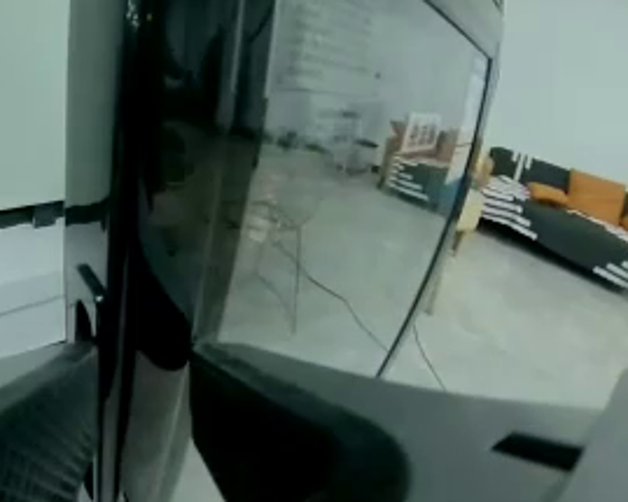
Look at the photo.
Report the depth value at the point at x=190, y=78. Maybe 7.0 cm.
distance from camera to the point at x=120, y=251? Approximately 7.9 cm.
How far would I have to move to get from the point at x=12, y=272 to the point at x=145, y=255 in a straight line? Roughly 99.3 cm.
